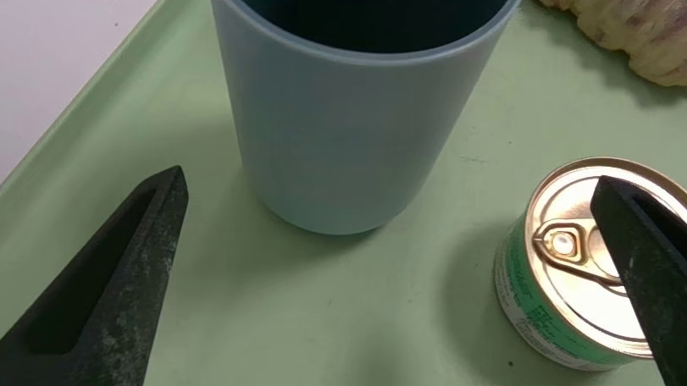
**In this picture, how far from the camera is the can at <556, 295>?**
about 156mm

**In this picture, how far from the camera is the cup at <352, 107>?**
about 116mm

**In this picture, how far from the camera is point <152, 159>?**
about 207mm

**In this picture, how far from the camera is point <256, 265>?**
about 191mm

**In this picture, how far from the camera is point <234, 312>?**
about 182mm

